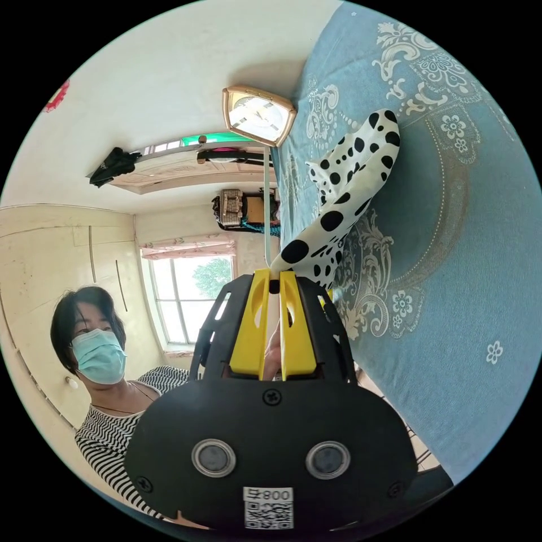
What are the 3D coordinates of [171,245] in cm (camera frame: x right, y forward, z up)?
(-224.9, 301.3, 66.7)

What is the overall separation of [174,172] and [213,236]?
1.71 metres

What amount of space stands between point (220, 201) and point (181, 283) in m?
2.35

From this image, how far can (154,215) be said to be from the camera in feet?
9.24

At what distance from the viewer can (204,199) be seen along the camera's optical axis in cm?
261.4

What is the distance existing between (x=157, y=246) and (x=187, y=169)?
232.8 centimetres

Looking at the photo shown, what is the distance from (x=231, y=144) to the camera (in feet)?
3.04

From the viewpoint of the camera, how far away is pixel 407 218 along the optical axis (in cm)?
17.4

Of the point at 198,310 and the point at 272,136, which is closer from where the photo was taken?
the point at 272,136

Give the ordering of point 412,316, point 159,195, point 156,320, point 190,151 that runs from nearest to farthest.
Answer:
point 412,316, point 190,151, point 159,195, point 156,320

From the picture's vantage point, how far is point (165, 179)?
1.66 meters

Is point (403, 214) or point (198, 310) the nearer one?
point (403, 214)

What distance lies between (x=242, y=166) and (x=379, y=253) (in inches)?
74.35

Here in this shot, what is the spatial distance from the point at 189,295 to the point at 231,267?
4.391 ft

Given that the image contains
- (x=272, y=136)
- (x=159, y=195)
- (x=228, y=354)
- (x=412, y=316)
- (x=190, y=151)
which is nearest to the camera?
(x=228, y=354)

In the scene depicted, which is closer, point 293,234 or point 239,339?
point 239,339

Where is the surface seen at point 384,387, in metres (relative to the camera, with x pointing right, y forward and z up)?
(0.205, 0.205, -0.206)

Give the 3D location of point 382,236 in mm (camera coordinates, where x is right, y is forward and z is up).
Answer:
(187, 231, 68)

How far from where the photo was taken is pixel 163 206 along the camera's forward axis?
2.61 metres

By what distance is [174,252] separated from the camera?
3.11 m

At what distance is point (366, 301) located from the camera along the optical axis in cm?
28.7

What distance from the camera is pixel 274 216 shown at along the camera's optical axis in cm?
248.3

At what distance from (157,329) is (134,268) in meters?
1.79
